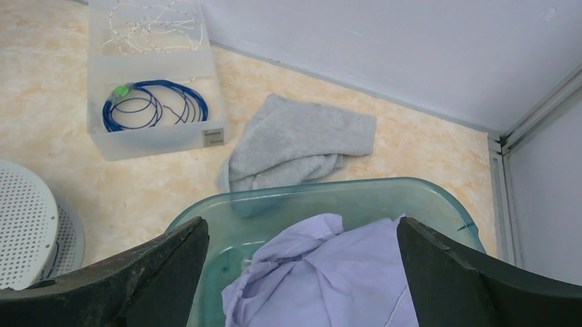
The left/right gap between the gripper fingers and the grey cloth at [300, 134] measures 1.3 centimetres to the left.
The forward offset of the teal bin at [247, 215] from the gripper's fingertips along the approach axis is 13.1 centimetres.
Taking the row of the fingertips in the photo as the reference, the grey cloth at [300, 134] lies above it.
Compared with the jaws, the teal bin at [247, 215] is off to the left.
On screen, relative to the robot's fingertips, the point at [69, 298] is lower.
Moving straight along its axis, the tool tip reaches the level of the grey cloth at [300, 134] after 26.9 centimetres.
